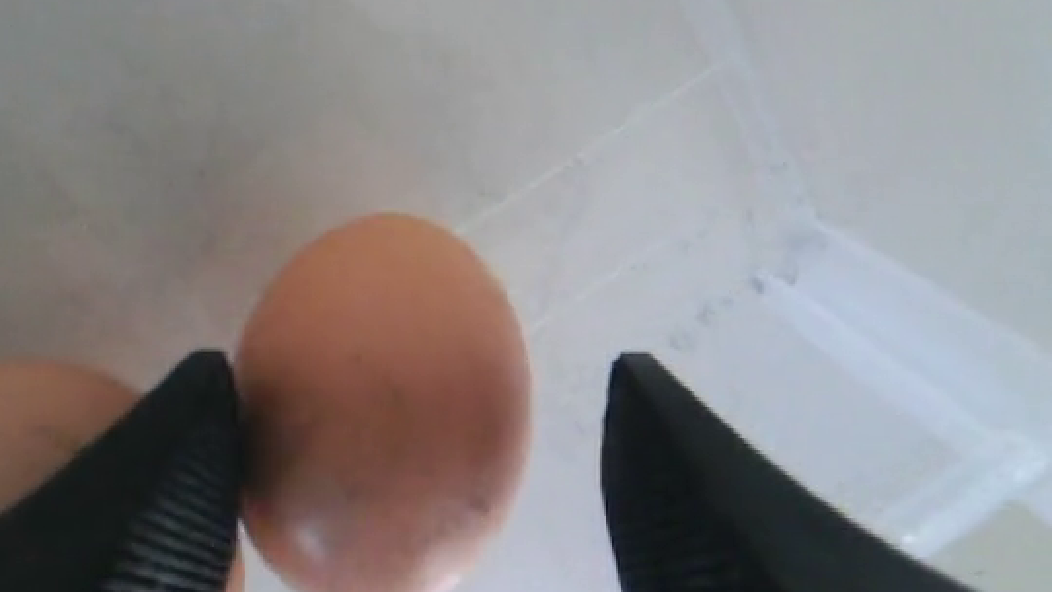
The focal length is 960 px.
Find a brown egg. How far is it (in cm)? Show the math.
Position in the image: (382, 361)
Endpoints: (246, 421), (529, 406)
Size in the image = sqrt((529 - 246)^2 + (421 - 406)^2) = 283 px
Actual size: about 3.7 cm
Depth = focal length * actual size / size in the image = 960 * 3.7 / 283 = 12.6 cm
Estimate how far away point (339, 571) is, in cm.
11.5
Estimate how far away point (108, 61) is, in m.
0.140
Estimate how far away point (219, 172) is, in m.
0.150
